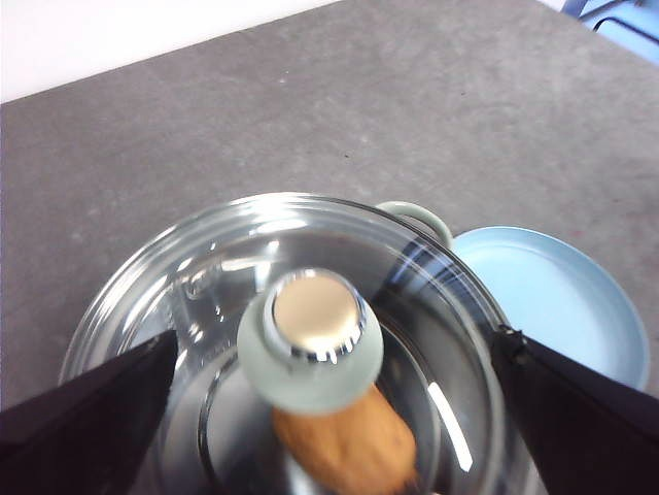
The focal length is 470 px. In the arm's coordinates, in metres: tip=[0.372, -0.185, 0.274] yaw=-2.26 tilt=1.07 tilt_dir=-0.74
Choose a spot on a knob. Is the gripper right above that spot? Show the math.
Knob: pixel (310, 338)
Where the gripper would land: below the image
Offset right in the image ≈ -0.007 m
Offset up in the image ≈ 0.037 m
Image right, in the arm's axes = (cos(yaw), sin(yaw)) = (cos(-2.26), sin(-2.26)) = (-0.636, -0.772)
Image up, in the arm's axes = (-sin(yaw), cos(yaw)) = (0.772, -0.636)
Move = offset right * image right + offset up * image up = -0.007 * (-0.636, -0.772) + 0.037 * (0.772, -0.636) = (0.033, -0.018) m
Target = tip + move = (0.372, -0.185) + (0.033, -0.018) = (0.405, -0.203) m
Distance to move = sqrt(0.033^2 + (-0.018)^2) = 0.038 m
Lined up (within 0.02 m)? 0.038 >= 0.02, so no
